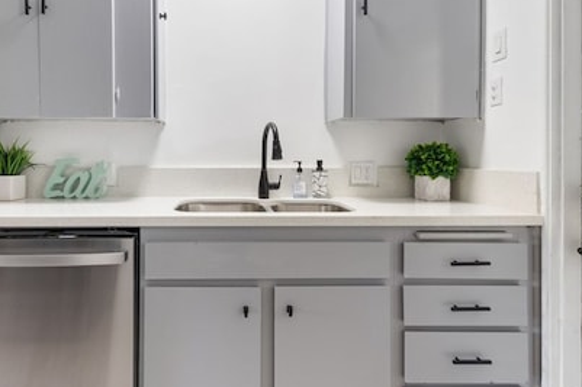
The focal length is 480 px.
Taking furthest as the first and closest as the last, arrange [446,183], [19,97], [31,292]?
[446,183] → [19,97] → [31,292]

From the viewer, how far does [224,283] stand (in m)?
1.60

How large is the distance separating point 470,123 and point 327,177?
0.66 m

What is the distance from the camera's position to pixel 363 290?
1653mm

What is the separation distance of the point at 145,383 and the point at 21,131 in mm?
1371

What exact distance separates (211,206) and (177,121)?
461 millimetres

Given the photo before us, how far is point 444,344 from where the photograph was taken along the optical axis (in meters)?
1.70

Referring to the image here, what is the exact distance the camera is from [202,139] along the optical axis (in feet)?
7.58

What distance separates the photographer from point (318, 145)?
238 cm

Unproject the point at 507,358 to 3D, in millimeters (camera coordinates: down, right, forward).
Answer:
(550, 709, 1728)

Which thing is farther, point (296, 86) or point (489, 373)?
point (296, 86)

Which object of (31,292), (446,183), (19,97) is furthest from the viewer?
(446,183)

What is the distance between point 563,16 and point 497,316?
100 centimetres

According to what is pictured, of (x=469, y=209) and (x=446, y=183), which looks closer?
(x=469, y=209)

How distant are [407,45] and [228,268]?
46.3 inches

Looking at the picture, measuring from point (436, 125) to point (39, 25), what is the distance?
184 cm

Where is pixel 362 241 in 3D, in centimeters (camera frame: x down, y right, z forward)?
(16, 23, 166)

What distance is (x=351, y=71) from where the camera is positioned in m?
2.04

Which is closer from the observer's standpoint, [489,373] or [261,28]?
[489,373]

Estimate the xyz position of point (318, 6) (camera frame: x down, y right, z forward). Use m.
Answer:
(-0.90, 0.13, 2.35)

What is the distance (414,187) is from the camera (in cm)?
239

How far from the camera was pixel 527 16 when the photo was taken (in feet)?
5.82

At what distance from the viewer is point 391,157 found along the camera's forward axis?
7.94ft
